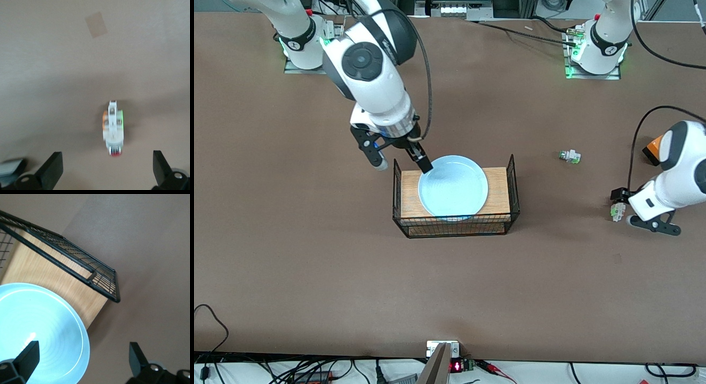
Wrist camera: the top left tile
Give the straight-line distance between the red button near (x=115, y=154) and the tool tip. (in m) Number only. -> 0.08
